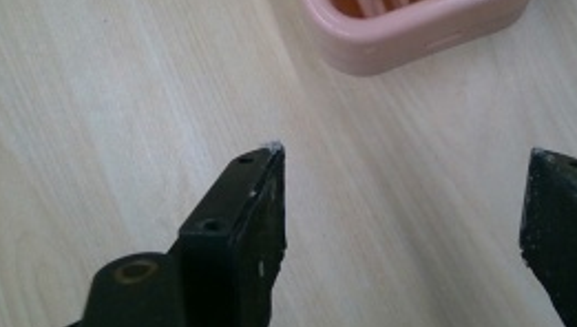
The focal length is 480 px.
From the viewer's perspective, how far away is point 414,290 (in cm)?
16.8

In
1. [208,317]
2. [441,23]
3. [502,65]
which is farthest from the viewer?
[502,65]

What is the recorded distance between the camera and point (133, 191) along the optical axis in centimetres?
19.0

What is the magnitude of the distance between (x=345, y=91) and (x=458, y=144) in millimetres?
46

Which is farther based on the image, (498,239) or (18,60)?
(18,60)

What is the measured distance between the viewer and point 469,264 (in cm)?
16.5

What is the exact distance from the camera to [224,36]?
0.621ft

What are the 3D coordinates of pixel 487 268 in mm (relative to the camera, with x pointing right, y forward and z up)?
(70, 163, -37)

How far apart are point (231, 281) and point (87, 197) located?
13.9 cm

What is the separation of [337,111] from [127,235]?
0.297ft

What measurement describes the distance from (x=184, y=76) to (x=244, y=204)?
4.88 inches

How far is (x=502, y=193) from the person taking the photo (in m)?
0.165

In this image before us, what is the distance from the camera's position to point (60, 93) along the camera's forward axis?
7.86 inches

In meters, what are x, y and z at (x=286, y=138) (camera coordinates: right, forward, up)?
(0.000, 0.181, 0.010)

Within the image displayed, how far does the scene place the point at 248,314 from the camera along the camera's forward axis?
0.249ft

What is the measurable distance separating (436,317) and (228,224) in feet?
0.393

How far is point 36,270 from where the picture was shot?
0.639ft

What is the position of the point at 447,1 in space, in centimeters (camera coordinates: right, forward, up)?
(4.9, 14.2, 5.0)

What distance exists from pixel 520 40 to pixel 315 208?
0.099 metres

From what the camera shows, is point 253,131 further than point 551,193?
Yes

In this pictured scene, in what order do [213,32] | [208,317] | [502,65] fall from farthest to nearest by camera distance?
[213,32] > [502,65] > [208,317]

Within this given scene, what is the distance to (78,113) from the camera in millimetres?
197
